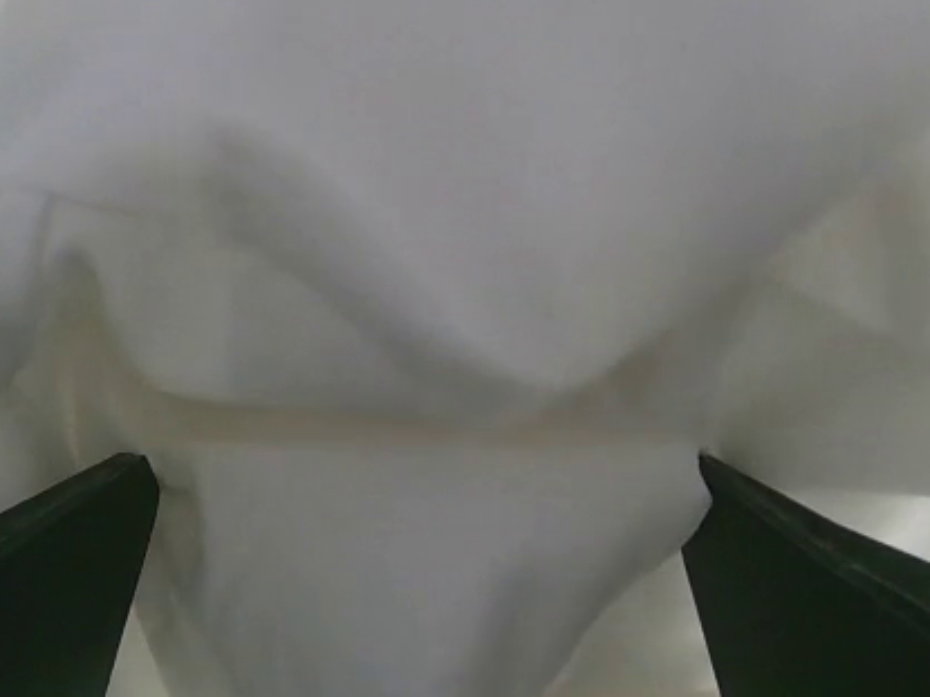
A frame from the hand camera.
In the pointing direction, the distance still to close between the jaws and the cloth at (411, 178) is 3 cm.
